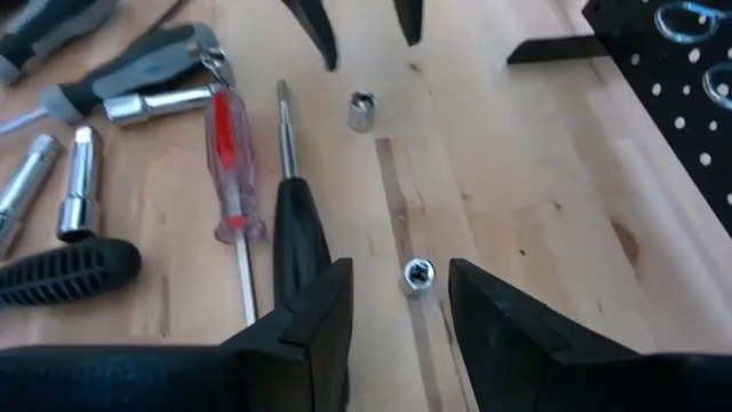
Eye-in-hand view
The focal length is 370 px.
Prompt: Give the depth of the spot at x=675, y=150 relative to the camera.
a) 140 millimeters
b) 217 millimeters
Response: b) 217 millimeters

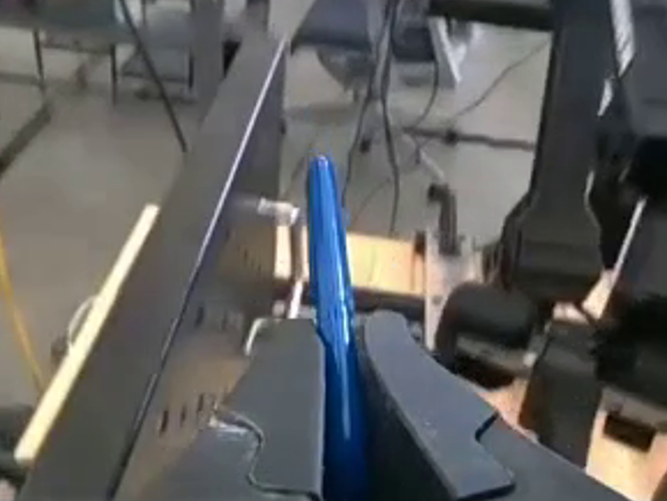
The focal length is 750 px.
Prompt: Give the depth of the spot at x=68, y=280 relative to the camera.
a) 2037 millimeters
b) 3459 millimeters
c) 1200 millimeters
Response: a) 2037 millimeters

